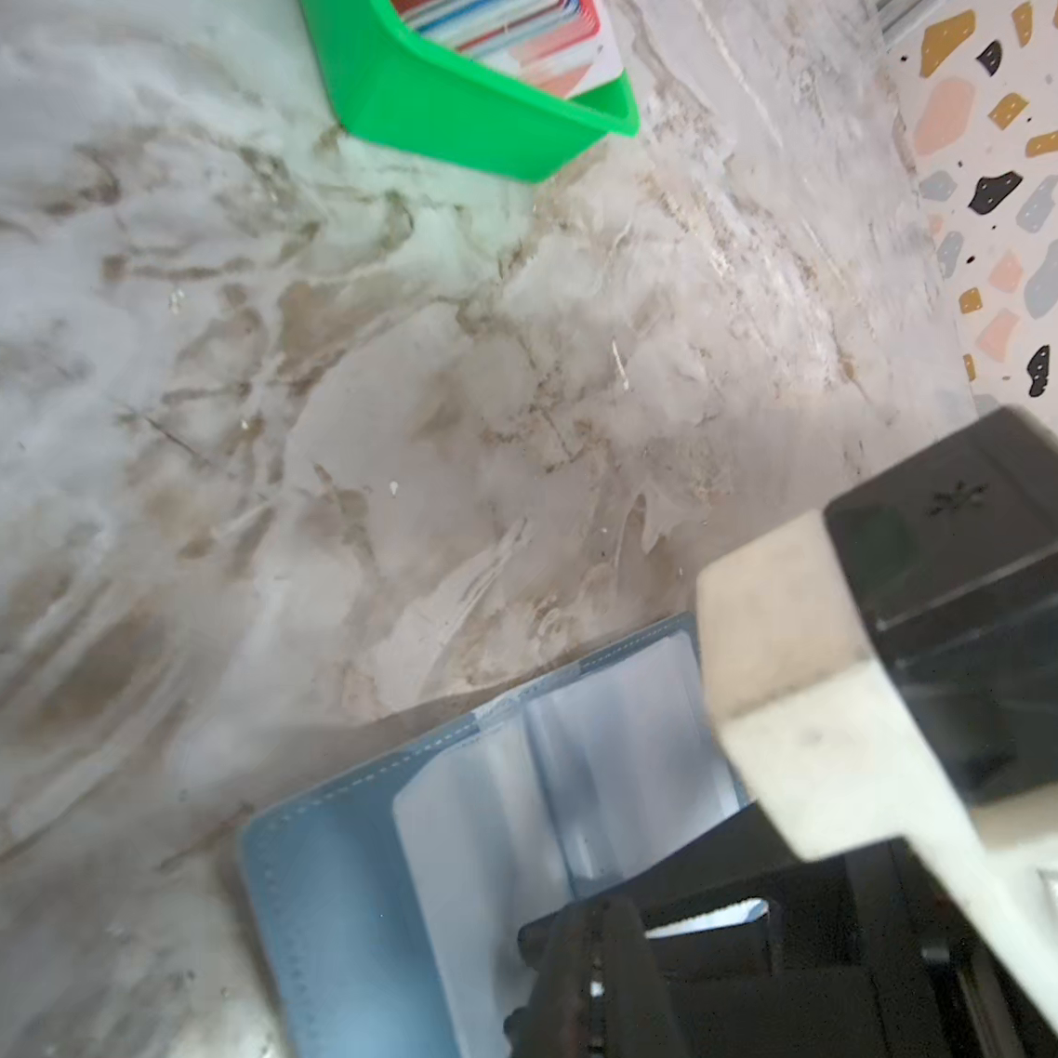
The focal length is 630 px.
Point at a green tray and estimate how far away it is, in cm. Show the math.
Position in the image: (412, 95)
Endpoints: (314, 49), (597, 140)
Size in pixels = √((597 - 314)² + (140 - 49)²) = 297 px
Actual size ≈ 8.2 cm
Distance from the camera = focal length · actual size / size in pixels = 630 · 8.2 / 297 = 17.4 cm
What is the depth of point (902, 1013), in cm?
10.4
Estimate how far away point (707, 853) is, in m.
0.141
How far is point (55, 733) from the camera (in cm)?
11.2
